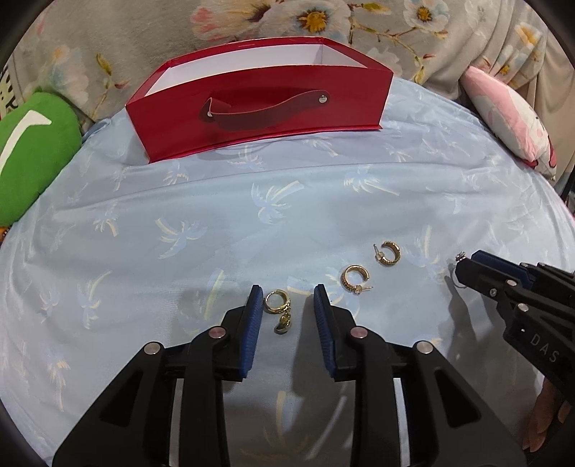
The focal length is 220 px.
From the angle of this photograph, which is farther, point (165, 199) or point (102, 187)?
point (102, 187)

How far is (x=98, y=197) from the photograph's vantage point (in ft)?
0.657

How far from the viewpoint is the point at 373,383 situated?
0.051m

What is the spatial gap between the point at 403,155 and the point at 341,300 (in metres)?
0.216

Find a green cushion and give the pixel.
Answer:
(32, 151)

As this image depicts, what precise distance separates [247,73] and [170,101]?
0.086 m

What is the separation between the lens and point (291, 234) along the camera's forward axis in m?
0.159

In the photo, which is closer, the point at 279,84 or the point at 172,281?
the point at 172,281

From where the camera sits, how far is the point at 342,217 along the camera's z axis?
16.9cm

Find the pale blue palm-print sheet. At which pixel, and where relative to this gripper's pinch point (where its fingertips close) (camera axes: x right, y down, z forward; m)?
[180, 216], offset (-0.091, -0.049, 0.042)

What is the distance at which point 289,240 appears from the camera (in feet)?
0.510

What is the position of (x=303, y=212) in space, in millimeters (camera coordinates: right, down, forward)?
(12, -16, 173)

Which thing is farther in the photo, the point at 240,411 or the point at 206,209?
the point at 206,209

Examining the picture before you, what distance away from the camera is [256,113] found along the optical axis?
19.4 centimetres

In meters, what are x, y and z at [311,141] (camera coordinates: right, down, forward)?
(0.028, -0.109, 0.249)

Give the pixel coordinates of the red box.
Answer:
(259,108)

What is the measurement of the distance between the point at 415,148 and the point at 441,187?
0.296 feet

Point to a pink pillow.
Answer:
(510,119)

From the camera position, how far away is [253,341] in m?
0.087

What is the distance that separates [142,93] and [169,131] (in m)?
0.088

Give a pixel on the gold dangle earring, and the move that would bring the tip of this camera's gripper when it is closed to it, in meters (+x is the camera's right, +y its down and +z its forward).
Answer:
[278, 309], offset (-0.005, 0.009, -0.007)

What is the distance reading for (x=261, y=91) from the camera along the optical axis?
203 mm
